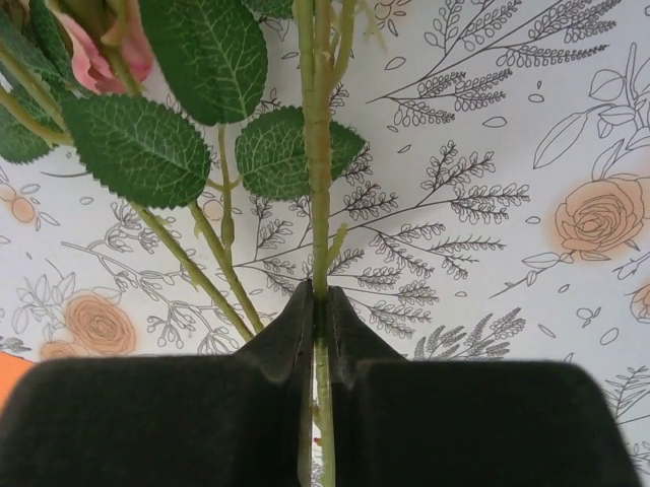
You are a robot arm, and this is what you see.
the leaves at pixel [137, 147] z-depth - 11 centimetres
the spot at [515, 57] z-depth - 12 centimetres
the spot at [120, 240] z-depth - 18 centimetres
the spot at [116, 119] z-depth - 10 centimetres
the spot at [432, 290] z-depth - 16 centimetres
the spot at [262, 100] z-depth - 14 centimetres
